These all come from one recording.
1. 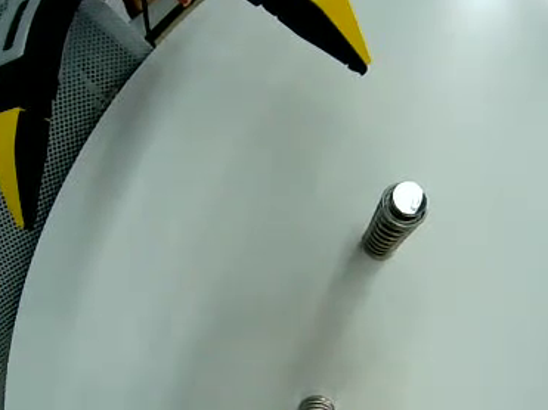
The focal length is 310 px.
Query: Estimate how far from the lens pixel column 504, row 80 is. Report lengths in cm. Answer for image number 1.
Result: About 17.2 centimeters.
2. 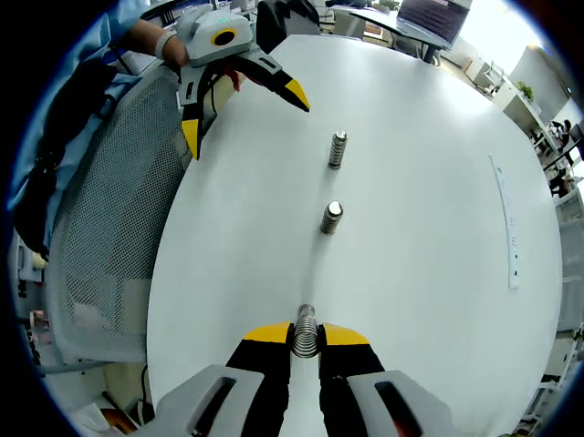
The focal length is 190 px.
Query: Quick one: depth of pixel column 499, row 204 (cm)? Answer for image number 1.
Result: Its depth is about 14.1 centimeters.
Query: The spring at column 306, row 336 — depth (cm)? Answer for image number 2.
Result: The camera is 9.3 centimeters from the spring at column 306, row 336.
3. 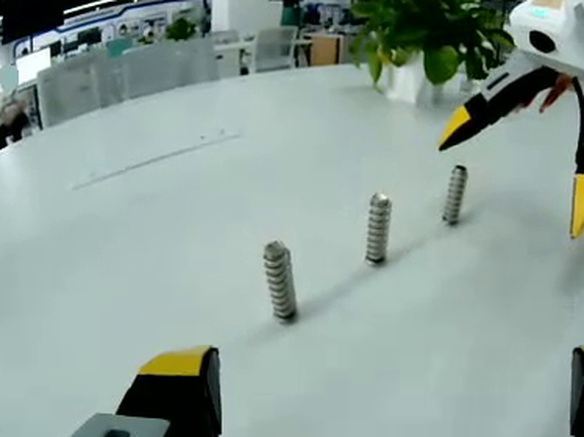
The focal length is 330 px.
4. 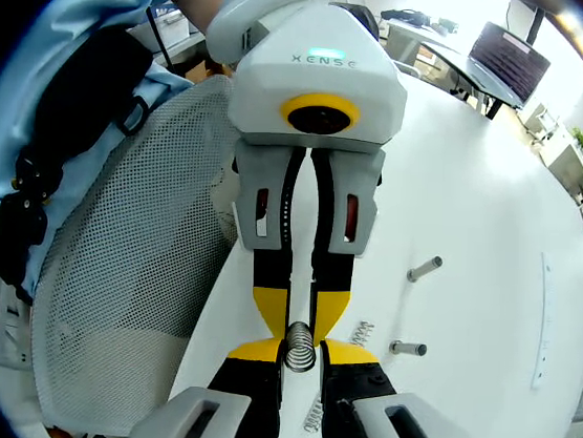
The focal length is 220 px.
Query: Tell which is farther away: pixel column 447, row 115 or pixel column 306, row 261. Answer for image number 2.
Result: Probably pixel column 447, row 115.
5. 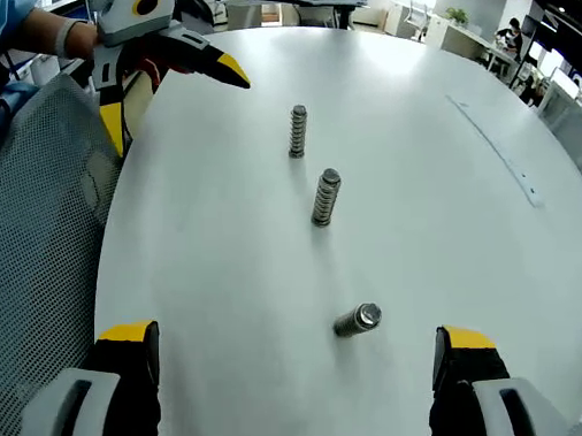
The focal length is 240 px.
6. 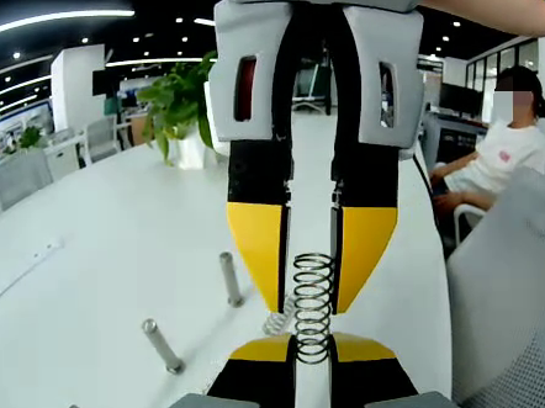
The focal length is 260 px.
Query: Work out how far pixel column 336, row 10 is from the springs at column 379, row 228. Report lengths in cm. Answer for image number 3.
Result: They're about 648.2 centimeters apart.
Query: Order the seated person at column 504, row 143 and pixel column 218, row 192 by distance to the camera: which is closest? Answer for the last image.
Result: Pixel column 218, row 192 is closest.
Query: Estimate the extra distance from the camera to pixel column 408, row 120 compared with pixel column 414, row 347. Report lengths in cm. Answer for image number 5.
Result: 16.1 centimeters.
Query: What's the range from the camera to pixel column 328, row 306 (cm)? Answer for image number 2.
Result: It's about 19.2 centimeters away.
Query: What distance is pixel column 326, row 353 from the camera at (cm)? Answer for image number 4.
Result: Depth: 9.0 centimeters.
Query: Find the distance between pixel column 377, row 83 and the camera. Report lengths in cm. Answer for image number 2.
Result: Somewhere near 29.8 centimeters.
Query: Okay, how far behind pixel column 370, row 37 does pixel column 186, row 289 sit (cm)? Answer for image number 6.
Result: Roughly 18.7 centimeters farther from the camera.
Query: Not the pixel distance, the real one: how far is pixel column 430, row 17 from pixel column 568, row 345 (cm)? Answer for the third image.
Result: 61.5 centimeters or so.
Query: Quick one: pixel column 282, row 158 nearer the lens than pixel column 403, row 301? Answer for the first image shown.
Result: No
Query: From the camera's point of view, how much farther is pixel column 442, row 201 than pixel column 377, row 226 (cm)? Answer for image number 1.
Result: My estimate is 3.6 centimeters.
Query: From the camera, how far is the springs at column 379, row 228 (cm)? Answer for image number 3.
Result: Roughly 23.0 centimeters from the viewpoint.
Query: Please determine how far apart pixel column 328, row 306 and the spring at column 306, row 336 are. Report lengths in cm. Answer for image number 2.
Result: Straight line: 10.5 centimeters.
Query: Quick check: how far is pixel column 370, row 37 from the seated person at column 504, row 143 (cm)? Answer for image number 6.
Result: Best guess: 106.1 centimeters.
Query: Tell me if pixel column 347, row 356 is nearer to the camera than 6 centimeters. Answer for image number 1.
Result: No
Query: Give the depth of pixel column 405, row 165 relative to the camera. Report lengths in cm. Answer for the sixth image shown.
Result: That's 63.4 centimeters.
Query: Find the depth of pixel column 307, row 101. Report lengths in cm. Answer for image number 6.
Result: Maybe 167.0 centimeters.
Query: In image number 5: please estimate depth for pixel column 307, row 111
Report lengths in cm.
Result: I'd say 30.5 centimeters.
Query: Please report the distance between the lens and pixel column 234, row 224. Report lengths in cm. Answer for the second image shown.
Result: That's 21.7 centimeters.
